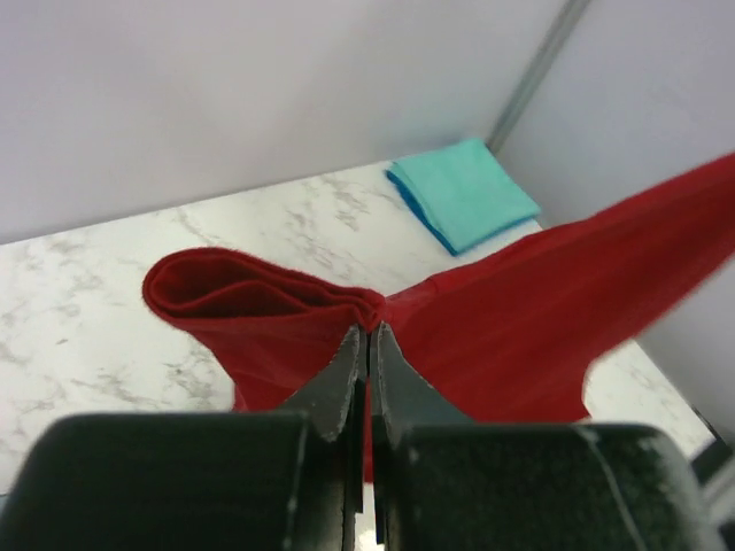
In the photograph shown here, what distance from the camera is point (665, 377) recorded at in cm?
75.8

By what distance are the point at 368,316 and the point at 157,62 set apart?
0.509 meters

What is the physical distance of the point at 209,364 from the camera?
0.581m

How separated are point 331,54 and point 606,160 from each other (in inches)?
20.64

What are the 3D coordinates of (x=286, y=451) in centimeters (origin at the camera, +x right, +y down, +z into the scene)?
(-0.6, 1.3, 3.3)

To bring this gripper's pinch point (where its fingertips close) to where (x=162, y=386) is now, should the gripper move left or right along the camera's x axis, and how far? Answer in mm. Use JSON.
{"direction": "left", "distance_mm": 259}

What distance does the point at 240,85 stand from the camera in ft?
1.925

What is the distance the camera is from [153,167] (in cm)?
62.6

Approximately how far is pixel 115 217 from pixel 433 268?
50.0 cm

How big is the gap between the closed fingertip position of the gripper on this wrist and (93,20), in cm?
49.1

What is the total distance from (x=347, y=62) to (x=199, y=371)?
471mm

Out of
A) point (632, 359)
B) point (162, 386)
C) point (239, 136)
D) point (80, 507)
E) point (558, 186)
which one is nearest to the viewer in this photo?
point (80, 507)

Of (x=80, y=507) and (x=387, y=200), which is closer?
(x=80, y=507)

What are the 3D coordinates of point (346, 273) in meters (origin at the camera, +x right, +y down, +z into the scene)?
(-0.043, -0.006, 0.709)

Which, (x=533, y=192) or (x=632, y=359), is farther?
(x=533, y=192)

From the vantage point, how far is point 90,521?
0.096 feet

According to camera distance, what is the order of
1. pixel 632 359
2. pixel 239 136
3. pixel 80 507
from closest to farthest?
pixel 80 507, pixel 239 136, pixel 632 359

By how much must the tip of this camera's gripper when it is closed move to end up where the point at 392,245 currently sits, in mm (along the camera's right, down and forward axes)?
(33, -74, 616)

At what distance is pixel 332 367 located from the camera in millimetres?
105

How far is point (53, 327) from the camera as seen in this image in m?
0.556

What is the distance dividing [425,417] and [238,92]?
612mm

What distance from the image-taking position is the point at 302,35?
570 mm

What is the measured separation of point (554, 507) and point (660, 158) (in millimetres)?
861

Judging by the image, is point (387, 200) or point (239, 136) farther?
point (387, 200)

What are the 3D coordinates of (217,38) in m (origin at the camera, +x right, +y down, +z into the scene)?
(-0.182, -0.279, 0.520)

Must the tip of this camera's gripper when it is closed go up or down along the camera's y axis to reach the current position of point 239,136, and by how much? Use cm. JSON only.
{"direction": "up", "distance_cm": 22.5}

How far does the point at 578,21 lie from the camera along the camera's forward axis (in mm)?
774
